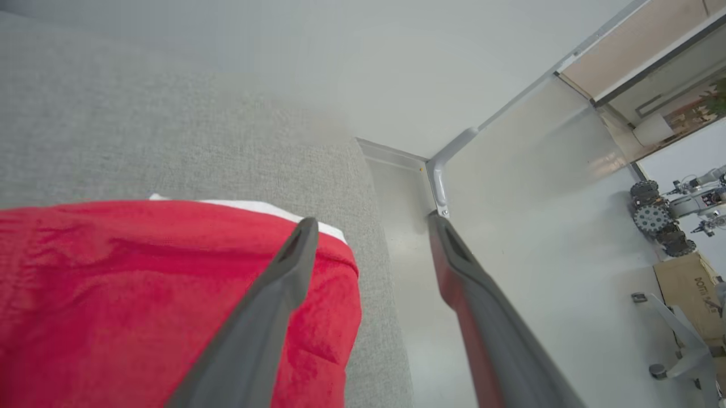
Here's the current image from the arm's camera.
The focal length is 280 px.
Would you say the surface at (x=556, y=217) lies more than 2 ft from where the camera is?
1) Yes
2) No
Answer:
1
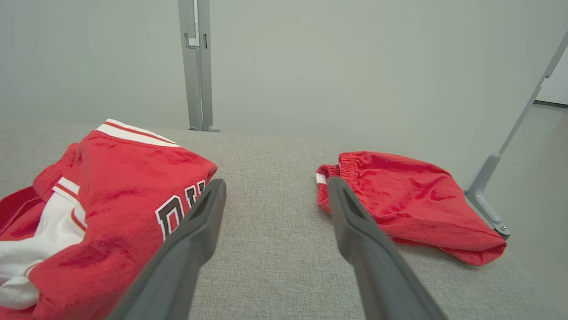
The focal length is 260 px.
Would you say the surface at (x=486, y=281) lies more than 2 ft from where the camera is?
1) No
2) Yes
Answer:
1
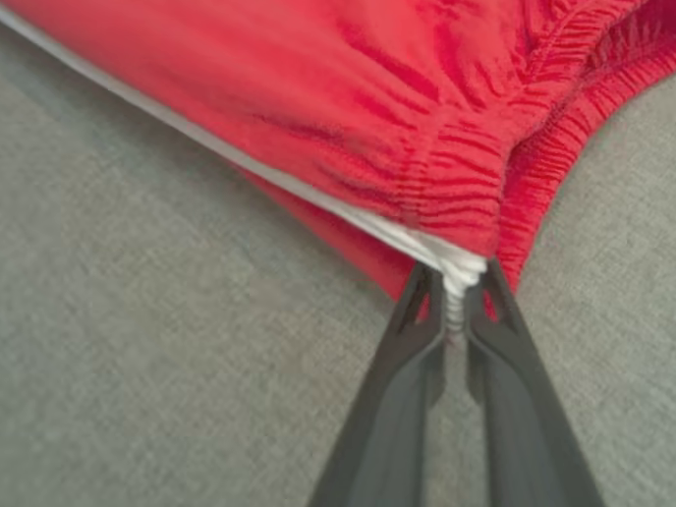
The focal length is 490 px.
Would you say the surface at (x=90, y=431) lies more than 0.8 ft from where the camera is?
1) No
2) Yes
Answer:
1
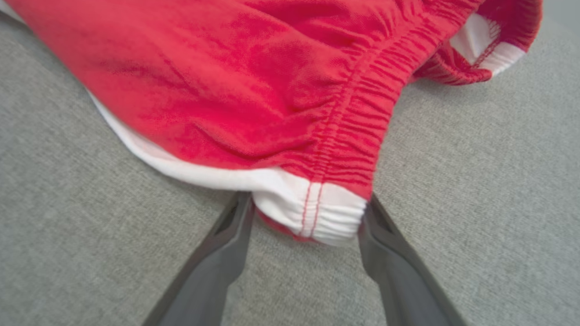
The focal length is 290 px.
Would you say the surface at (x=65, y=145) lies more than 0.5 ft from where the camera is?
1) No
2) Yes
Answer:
1
